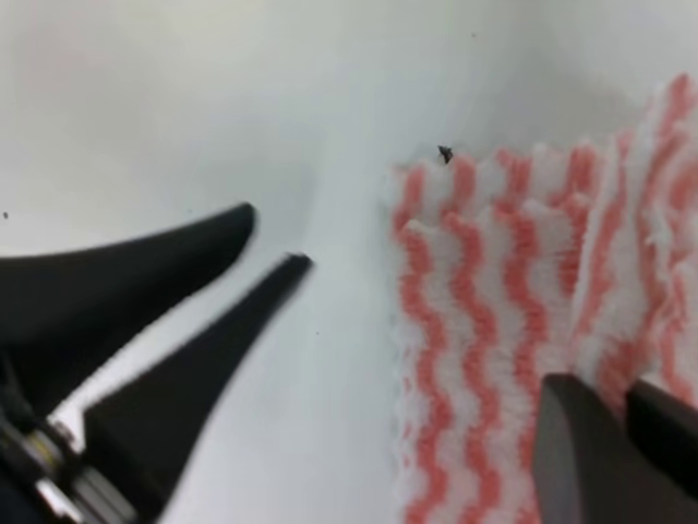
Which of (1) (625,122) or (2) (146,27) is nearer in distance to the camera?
(1) (625,122)

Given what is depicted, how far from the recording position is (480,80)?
0.586 feet

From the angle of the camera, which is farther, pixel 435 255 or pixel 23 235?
pixel 23 235

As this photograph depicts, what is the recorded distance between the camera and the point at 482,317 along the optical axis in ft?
0.59

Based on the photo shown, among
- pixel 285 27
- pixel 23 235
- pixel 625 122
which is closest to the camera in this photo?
pixel 625 122

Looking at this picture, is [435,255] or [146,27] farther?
[146,27]

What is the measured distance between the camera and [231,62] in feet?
0.69

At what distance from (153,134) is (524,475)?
156 millimetres

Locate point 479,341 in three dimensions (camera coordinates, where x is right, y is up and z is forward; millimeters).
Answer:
(39, -16, 180)

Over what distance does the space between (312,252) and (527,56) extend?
8.0cm

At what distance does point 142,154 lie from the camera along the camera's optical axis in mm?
225

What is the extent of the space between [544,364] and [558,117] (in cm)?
6.4

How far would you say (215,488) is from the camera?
0.22m

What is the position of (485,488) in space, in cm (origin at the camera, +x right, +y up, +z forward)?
(4.0, -5.6, 18.1)

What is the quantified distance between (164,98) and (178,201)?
3.4 centimetres

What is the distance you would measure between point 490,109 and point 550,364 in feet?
0.23

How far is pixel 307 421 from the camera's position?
203 millimetres

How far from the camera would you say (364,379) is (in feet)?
0.64

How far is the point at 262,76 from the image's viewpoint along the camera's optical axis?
0.20 meters

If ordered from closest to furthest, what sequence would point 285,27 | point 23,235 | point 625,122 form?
1. point 625,122
2. point 285,27
3. point 23,235

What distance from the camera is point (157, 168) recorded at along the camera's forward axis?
0.730 ft

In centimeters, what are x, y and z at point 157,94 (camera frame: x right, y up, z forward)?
(-5.9, 6.2, 22.1)

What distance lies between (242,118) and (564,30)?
96 mm
